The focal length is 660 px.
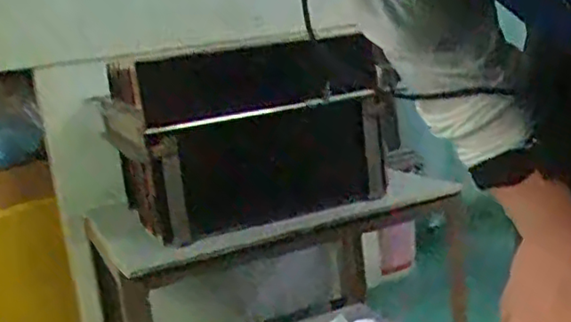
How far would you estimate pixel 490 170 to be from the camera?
540mm

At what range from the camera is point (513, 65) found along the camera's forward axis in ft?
1.682

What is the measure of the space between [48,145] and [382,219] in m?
0.699

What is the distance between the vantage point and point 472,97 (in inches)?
20.24

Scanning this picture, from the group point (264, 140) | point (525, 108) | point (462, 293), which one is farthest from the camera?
point (462, 293)

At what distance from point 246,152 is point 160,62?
0.244m

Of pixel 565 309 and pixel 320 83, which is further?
pixel 320 83

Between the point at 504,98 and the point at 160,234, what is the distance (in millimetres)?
681

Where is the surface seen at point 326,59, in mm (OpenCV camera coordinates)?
(69, -169, 1098)

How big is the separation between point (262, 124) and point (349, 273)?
30.19 inches

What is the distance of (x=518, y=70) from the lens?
51.5cm

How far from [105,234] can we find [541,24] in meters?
1.076

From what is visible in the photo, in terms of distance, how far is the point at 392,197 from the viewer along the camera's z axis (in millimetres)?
1237

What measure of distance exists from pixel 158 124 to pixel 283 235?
0.294m

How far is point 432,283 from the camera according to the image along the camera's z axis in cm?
147.1

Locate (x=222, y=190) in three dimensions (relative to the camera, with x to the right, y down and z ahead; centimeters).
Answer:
(-10.8, 5.1, 114.0)

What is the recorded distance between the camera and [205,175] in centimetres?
110.7

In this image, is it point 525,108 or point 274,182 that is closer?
point 525,108

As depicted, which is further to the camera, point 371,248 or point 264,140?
point 371,248

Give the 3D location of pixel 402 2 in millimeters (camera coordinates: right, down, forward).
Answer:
(80, -109, 455)

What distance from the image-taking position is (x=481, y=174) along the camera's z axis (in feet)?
1.777

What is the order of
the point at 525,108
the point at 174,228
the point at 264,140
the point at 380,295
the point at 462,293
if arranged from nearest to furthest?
the point at 525,108 < the point at 174,228 < the point at 264,140 < the point at 462,293 < the point at 380,295

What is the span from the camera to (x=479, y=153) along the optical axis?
535 mm
